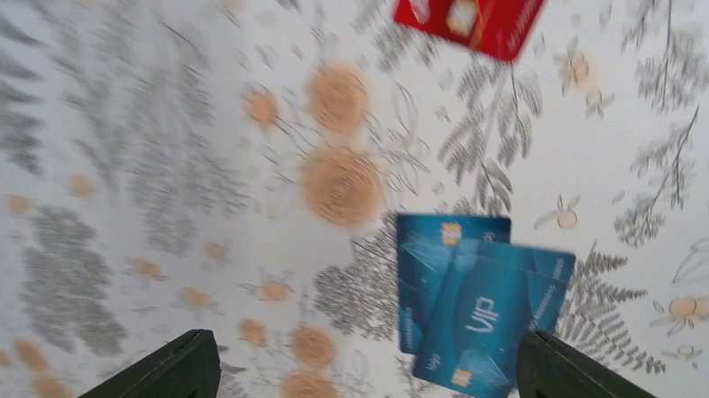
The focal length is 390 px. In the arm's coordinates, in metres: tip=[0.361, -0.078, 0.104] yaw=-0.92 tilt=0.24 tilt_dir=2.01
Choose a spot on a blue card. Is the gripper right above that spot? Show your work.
Blue card: pixel (500, 300)
Where the gripper would land: (416, 206)
Gap right in the image ≈ 0.043 m
Gap up in the image ≈ -0.047 m
Image right, in the arm's axes = (cos(yaw), sin(yaw)) = (cos(-0.92), sin(-0.92)) = (0.606, -0.796)
Image up, in the arm's axes = (-sin(yaw), cos(yaw)) = (0.796, 0.606)
Move = gap right × image right + gap up × image up = 0.043 × (0.606, -0.796) + (-0.047) × (0.796, 0.606) = (-0.011, -0.063) m
Goal = tip + move = (0.361, -0.078) + (-0.011, -0.063) = (0.350, -0.141) m
Distance to move = √((-0.011)² + (-0.063)²) = 0.064 m
Lined up (within 0.02 m)? 0.064 ≥ 0.02, so no
